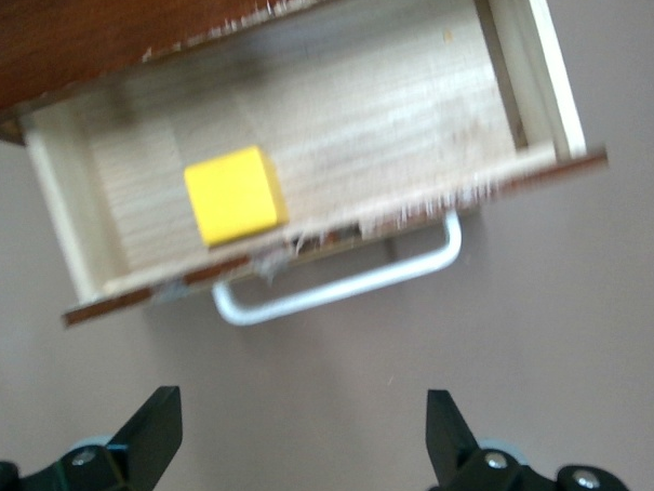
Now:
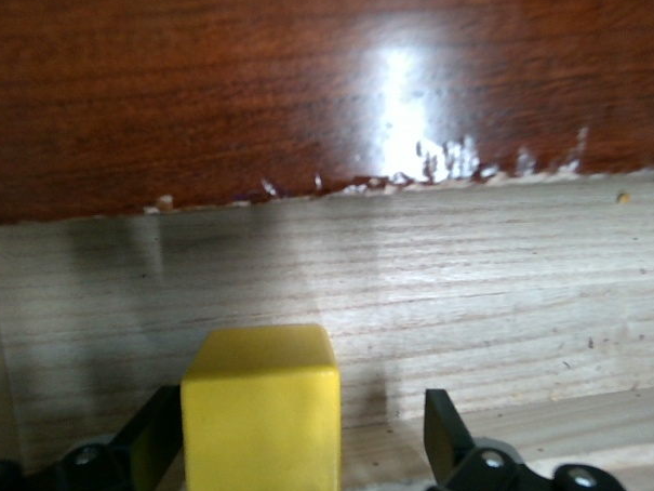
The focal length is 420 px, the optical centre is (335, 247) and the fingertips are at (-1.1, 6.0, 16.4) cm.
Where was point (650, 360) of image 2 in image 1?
[501, 139]
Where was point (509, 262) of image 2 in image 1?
[382, 94]
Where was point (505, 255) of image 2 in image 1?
[378, 91]
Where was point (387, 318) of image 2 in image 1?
[313, 147]
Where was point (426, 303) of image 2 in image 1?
[335, 132]
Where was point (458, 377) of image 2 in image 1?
[368, 176]
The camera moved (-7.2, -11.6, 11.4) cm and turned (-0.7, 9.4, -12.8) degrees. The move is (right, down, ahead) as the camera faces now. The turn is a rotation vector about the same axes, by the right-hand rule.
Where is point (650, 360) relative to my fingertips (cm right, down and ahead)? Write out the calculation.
Same point in image 1: (501, 139)
Lens distortion: small
Without the rotation = (501, 139) rotated by (0.7, -9.4, 12.8) degrees = (445, 170)
Shift in x = 445 - 650 = -205 px
Pixels from centre = 445 - 335 = 110 px
Depth = (focal length * move right - pixels from centre * move ahead) / shift = (420 * (-7.2) - 110 * 11.4) / (-205) = (-3024 - 1254) / (-205) = -4278 / (-205) = 20.9 cm
Right of the camera ≈ 15.9 cm
Down from the camera ≈ 5.7 cm
From the fingertips = (right, down, depth) - fingertips = (15.9, 5.7, 20.9) - (-1.1, 6.0, 16.4) = (17.0, -0.3, 4.5) cm
Between the fingers? no
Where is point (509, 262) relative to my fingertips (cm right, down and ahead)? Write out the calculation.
Same point in image 1: (382, 94)
Lens distortion: small
Without the rotation = (382, 94) rotated by (0.7, -9.4, 12.8) degrees = (347, 96)
Shift in y = 96 - 262 = -166 px
Pixels from centre = 96 - 247 = -151 px
Depth = (focal length * move down - pixels from centre * move ahead) / shift = (420 * (-11.6) - (-151) * 11.4) / (-166) = (-4872 - (-1721.4)) / (-166) = -3150.6 / (-166) = 19.0 cm
Right of the camera = (x - centre x) * depth / focal length = (509 - 335) * 19.0 / 420 = 7.9 cm
Down from the camera = (y - centre y) * depth / focal length = (262 - 247) * 19.0 / 420 = 0.7 cm
From the fingertips = (right, down, depth) - fingertips = (7.9, 0.7, 19.0) - (-1.1, 6.0, 16.4) = (9.0, -5.3, 2.6) cm
Between the fingers? no
